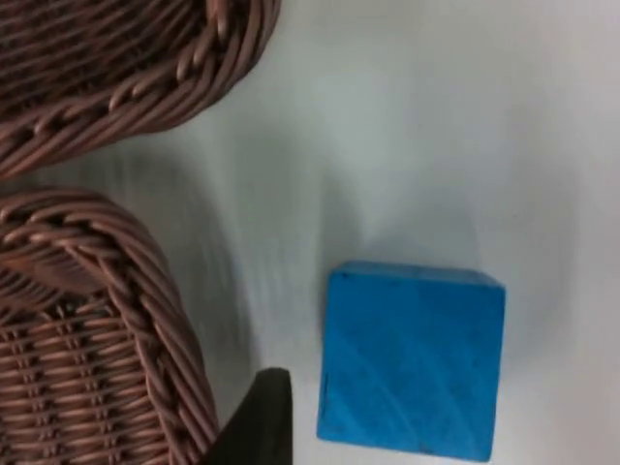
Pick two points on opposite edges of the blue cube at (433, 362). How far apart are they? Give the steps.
True size: about 4.9 cm
Edges: (323, 352), (498, 368)
Apparent size = sqrt((498 - 323)^2 + (368 - 352)^2) = 176 px
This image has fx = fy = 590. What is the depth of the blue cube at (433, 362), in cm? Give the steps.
Distance from the camera = focal length * true size / apparent size = 590 * 4.9 / 176 = 16.4 cm
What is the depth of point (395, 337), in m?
0.167
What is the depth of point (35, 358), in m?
0.227
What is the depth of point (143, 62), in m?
0.211
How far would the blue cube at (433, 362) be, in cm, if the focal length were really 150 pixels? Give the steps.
Distance from the camera = focal length * true size / apparent size = 150 * 4.9 / 176 = 4.2 cm
